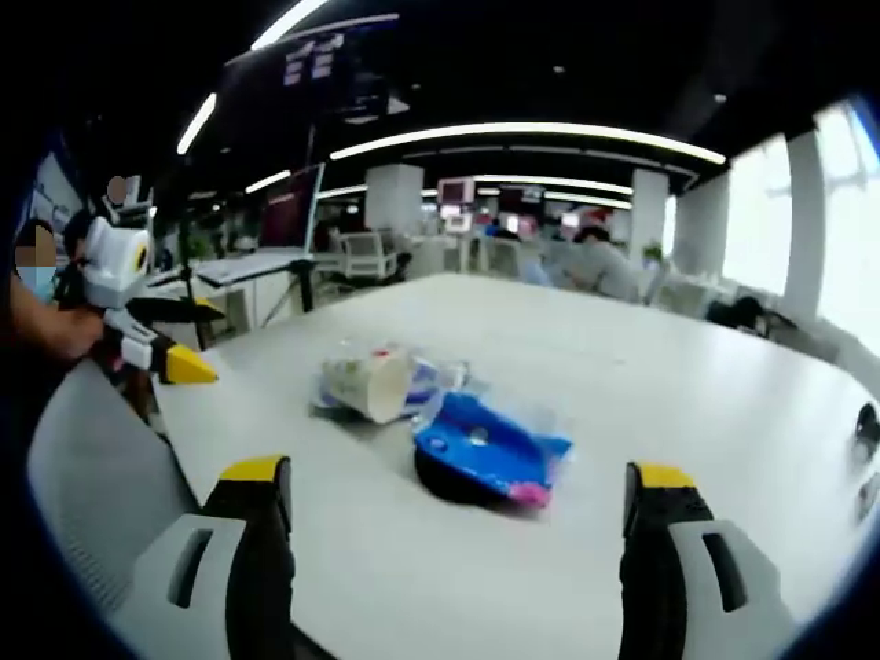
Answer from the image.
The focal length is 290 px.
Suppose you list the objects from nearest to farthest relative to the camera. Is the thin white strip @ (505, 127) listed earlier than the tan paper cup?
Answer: no
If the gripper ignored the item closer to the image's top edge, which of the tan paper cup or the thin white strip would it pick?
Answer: the tan paper cup
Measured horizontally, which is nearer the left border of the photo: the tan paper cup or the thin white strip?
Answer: the tan paper cup
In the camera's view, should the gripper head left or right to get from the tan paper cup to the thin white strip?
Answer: right
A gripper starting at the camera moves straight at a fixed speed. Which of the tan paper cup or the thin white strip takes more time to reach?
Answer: the thin white strip
